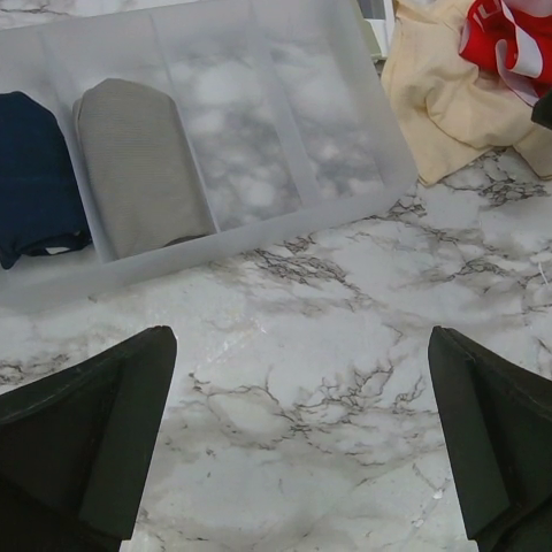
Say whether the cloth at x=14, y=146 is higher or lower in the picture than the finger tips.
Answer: In the picture, the cloth at x=14, y=146 appears higher than the finger tips.
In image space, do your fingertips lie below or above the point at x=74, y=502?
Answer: The fingertips appear above the point at x=74, y=502 in the photo.
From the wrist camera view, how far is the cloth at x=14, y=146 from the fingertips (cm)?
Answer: Distance is 26 cm.
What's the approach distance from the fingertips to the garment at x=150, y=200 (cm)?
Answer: 15 cm from the fingertips.
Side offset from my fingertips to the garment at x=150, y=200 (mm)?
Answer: Around 104 mm to the left.
